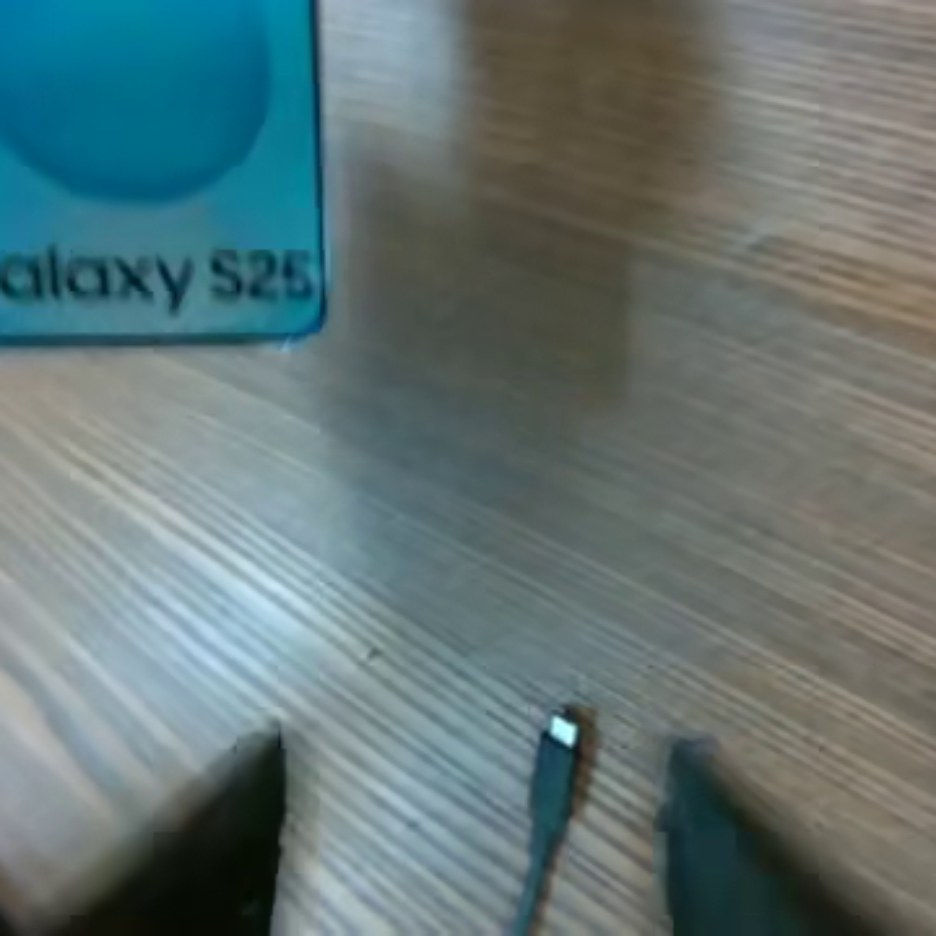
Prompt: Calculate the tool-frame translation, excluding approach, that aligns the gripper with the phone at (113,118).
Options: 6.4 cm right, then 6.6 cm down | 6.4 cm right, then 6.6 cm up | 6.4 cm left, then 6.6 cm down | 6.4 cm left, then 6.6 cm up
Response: 6.4 cm left, then 6.6 cm up

